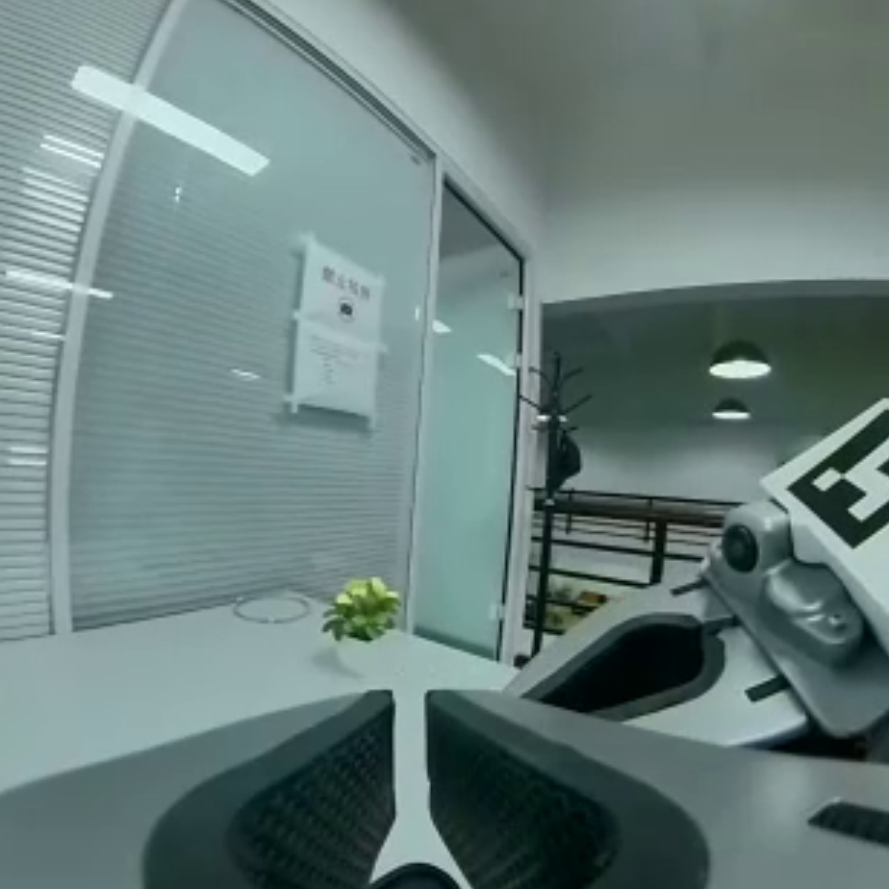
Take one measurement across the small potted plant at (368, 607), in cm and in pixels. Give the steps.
Real size ≈ 12.0 cm
Endpoints: (335, 641), (388, 588)
Size in the image = √((388 - 335)² + (641 - 588)²) = 75 px
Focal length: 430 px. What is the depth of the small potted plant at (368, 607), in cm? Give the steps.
Depth = focal length · real size / size in the image = 430 · 12.0 / 75 = 68.8 cm
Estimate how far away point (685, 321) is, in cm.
280.3
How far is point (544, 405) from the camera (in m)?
2.21
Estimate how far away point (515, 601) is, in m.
2.30
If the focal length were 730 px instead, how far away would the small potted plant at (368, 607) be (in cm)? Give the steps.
Depth = focal length · real size / size in the image = 730 · 12.0 / 75 = 116.8 cm
